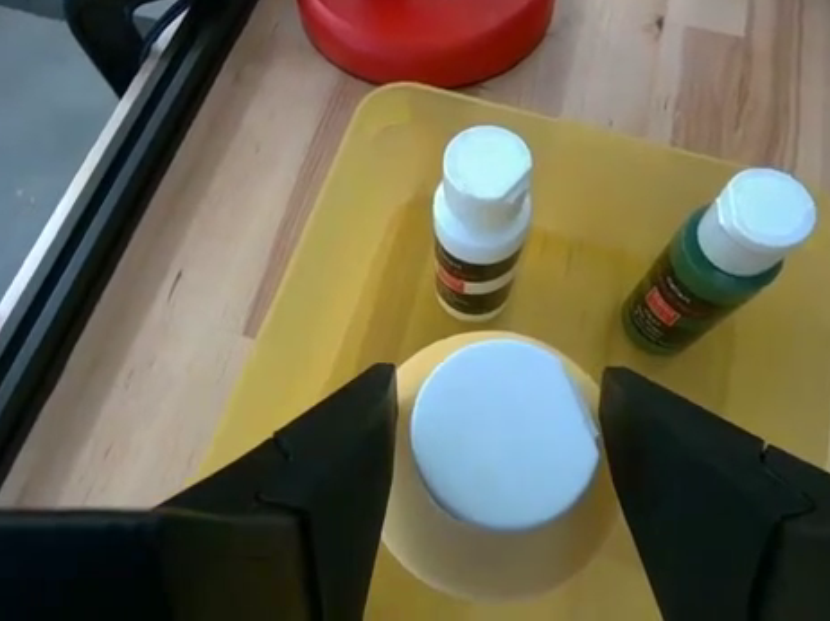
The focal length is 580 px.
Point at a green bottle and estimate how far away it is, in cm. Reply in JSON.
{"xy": [717, 264], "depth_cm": 18.2}
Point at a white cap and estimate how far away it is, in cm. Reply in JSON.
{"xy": [757, 223], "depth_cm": 16.6}
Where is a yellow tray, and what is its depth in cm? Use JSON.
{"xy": [354, 318], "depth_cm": 26.2}
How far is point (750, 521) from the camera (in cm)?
6.2
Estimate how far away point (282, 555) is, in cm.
5.3
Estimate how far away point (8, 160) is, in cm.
127.5
